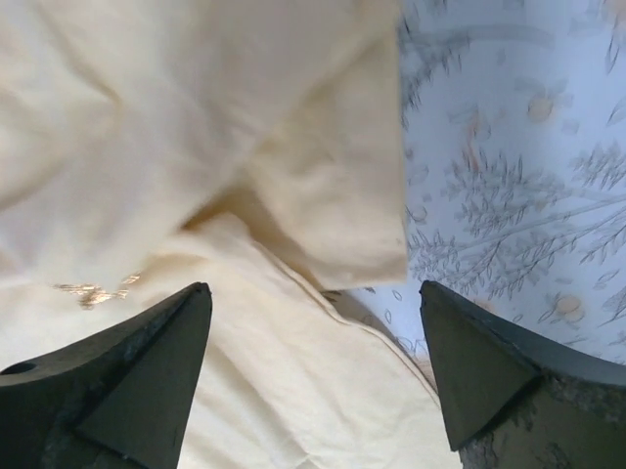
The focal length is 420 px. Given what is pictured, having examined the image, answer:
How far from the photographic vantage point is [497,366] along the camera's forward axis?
0.086 m

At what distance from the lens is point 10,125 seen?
8.92 inches

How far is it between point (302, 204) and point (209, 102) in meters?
0.064

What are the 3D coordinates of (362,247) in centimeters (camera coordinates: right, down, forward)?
(2.5, 0.7, 21.2)

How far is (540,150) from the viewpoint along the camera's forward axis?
17.2 cm

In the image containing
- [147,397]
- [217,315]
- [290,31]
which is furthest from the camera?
[217,315]

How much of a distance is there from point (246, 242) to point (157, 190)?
45mm

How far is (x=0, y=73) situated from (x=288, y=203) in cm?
15.9

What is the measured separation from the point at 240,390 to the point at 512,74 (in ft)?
0.798

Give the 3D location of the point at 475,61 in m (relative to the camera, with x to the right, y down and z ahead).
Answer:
(0.063, -0.067, 0.163)

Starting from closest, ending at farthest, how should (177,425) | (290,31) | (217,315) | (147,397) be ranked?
(147,397), (177,425), (290,31), (217,315)

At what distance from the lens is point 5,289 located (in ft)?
0.961

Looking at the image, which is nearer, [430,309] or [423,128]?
[430,309]

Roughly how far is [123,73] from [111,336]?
0.487ft

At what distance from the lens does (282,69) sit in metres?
0.181

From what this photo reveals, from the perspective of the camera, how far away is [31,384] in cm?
6.3

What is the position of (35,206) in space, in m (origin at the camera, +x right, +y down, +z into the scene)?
(-0.155, -0.016, 0.237)

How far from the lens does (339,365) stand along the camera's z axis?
253 millimetres

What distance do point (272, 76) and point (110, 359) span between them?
0.139 meters

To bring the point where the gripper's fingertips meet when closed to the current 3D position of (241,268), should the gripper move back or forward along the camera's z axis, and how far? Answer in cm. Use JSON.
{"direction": "forward", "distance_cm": 5.5}

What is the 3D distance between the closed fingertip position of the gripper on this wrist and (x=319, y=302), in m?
0.068

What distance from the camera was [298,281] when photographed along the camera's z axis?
0.211 metres

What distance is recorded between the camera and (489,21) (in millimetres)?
156

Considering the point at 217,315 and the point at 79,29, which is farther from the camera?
the point at 217,315

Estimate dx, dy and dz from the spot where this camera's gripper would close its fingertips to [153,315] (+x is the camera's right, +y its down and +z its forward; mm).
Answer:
(-42, 1, -40)

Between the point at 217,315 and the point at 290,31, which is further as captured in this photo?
the point at 217,315

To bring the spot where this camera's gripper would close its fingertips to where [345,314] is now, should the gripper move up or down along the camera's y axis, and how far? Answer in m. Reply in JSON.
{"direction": "down", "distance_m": 0.025}
